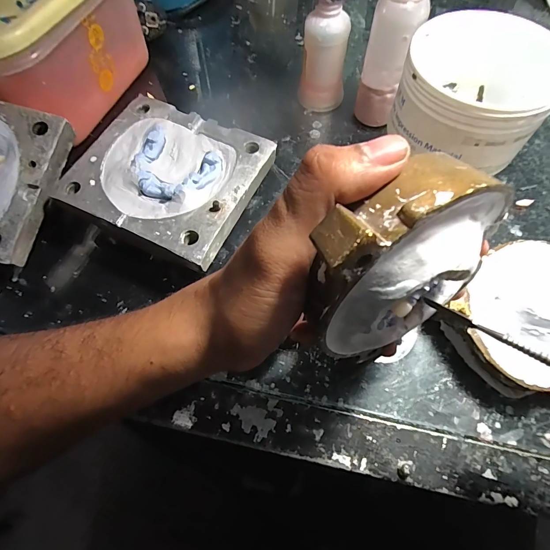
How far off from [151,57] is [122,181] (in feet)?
0.676

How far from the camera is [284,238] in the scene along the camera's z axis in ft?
0.413

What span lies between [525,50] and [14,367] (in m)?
0.347

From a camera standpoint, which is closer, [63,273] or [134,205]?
[134,205]

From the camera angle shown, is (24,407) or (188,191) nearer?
(24,407)

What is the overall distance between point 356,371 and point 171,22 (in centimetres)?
39.7

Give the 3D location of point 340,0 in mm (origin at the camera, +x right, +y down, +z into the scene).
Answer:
(49, -206, 265)

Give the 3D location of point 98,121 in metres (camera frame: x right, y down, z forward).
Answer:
(-0.163, -0.142, 0.326)

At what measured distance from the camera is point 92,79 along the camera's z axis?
297 millimetres

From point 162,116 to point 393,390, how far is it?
10.49 inches

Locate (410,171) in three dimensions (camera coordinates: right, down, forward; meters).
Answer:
(0.048, -0.036, 0.124)

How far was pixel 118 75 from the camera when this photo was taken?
0.323 metres

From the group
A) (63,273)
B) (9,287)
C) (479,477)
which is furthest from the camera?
(63,273)

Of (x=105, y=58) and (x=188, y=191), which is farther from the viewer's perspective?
(x=105, y=58)

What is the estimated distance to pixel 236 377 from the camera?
0.234 meters

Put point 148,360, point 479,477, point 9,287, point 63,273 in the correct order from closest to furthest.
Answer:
point 148,360
point 479,477
point 9,287
point 63,273

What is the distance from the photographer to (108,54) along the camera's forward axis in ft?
0.991

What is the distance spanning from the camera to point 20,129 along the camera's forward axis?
0.254 metres

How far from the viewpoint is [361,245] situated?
10.6cm

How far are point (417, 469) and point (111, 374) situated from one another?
0.183 m

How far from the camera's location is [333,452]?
21.7 cm

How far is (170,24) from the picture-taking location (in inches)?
14.79
